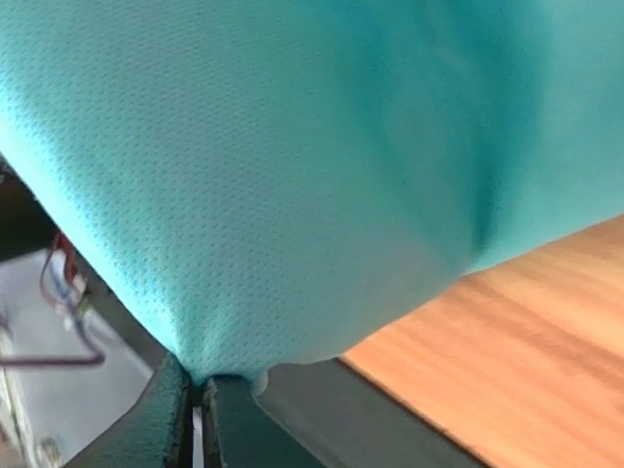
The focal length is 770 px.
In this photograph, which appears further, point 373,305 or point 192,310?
point 373,305

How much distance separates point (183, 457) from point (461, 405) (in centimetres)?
21.1

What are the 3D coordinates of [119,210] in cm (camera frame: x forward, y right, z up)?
(12.7, -3.3, 0.4)

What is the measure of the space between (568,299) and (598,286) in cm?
1.2

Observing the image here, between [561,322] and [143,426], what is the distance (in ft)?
0.57

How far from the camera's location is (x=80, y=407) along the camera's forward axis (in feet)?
2.40

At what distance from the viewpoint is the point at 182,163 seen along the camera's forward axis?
0.13 meters

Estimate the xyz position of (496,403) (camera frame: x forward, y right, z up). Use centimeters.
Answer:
(27.4, 6.2, -5.8)

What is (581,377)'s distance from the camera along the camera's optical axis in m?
0.24

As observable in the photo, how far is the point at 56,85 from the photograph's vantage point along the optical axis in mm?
128

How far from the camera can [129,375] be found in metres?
0.57

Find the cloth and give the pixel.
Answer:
[350, 55]

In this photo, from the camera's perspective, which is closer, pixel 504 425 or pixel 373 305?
pixel 373 305

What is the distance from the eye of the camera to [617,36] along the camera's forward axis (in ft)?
0.62

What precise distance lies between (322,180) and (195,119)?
1.02 inches

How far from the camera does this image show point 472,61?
21.3 cm

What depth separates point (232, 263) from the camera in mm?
129

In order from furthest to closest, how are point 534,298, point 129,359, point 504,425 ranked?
point 129,359
point 504,425
point 534,298
